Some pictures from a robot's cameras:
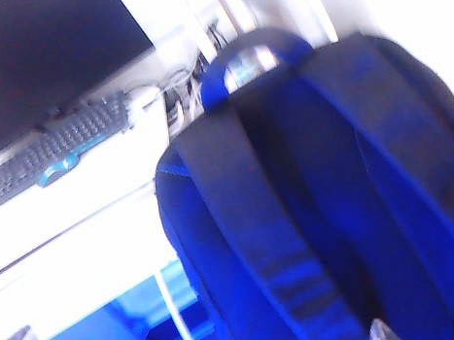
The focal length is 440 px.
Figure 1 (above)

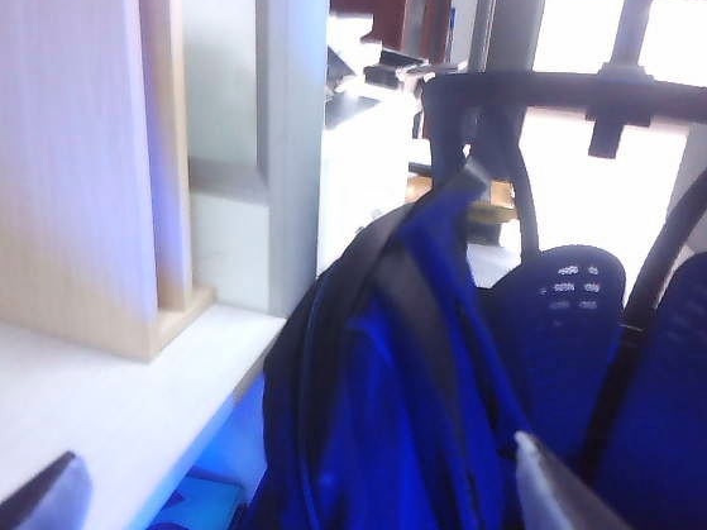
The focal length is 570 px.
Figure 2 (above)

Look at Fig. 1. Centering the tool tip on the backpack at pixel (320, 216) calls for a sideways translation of 7.1 centimetres right.
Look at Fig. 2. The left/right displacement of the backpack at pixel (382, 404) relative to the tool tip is 2.5 centimetres right.
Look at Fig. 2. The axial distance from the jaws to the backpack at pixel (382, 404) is 20.9 centimetres.
